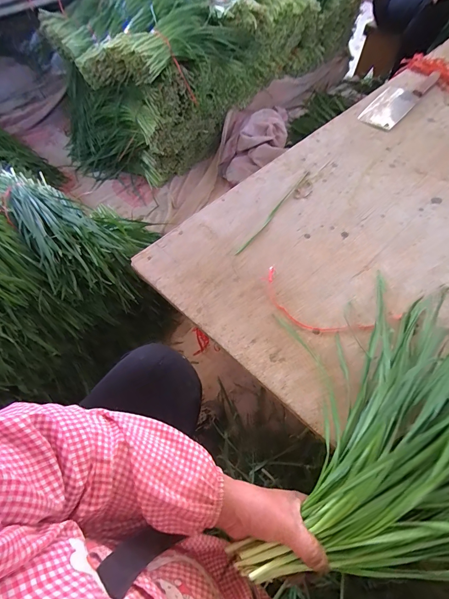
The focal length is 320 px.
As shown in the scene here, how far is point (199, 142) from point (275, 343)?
3.372 feet

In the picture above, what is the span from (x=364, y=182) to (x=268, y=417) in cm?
58.1

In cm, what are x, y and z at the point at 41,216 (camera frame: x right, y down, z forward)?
(-40.5, -18.1, 70.2)

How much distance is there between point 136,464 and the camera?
300mm

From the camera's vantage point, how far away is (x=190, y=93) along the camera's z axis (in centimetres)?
107.2

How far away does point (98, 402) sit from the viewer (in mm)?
371

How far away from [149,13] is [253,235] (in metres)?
0.888

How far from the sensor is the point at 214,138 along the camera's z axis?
1.288m

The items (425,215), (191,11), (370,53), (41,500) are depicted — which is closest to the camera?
(41,500)

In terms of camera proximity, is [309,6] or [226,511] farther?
[309,6]

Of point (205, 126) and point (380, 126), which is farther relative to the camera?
point (205, 126)

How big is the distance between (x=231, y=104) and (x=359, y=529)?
1.309 m

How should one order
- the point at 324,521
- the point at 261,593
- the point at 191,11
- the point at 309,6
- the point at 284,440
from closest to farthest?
1. the point at 324,521
2. the point at 261,593
3. the point at 284,440
4. the point at 191,11
5. the point at 309,6

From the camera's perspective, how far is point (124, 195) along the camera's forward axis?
1.247 m

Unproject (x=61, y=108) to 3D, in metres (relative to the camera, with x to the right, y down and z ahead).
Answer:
(-0.752, -0.875, 1.495)

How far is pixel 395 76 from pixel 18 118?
1.626m

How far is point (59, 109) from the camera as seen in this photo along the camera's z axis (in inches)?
59.41

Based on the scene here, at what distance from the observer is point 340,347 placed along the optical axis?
0.474 metres

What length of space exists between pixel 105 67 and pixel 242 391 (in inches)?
42.54

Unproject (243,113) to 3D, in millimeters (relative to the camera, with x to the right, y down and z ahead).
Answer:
(72, -727, 1295)

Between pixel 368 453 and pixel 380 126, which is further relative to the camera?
pixel 380 126

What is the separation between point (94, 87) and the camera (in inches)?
46.26

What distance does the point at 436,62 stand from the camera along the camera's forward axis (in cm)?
92.7
